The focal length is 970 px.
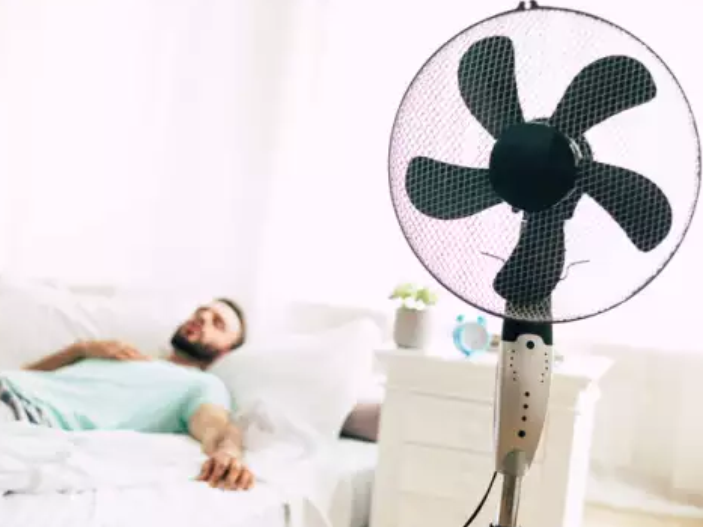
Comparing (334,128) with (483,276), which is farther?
(334,128)

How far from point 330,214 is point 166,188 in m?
0.54

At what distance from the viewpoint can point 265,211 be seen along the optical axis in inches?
115

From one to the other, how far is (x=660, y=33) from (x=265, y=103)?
114 cm

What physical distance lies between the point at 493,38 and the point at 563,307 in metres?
0.38

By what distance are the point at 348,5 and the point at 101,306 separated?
1138mm

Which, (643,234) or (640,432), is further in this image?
(640,432)

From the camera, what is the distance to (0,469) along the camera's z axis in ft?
5.87

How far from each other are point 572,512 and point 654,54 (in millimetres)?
1241

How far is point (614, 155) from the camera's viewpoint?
128 cm

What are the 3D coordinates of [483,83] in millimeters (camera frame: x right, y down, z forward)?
(180, -245, 1322)

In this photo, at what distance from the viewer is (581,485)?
90.6 inches

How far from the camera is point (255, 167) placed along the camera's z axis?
9.66ft

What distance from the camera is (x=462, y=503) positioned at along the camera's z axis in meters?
2.13

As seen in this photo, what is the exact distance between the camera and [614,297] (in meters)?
1.32

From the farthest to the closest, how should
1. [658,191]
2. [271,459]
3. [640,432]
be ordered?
[640,432], [271,459], [658,191]

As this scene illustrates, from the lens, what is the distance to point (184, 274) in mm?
3029

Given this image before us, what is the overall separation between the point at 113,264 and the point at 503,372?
2.05m

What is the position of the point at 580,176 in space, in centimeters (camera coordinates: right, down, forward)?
(30, -11, 127)

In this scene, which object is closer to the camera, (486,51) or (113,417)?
(486,51)

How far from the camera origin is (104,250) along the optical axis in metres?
3.09

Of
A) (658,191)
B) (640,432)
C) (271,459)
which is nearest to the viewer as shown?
(658,191)

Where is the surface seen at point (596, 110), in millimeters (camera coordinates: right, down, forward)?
(320, -200, 1272)
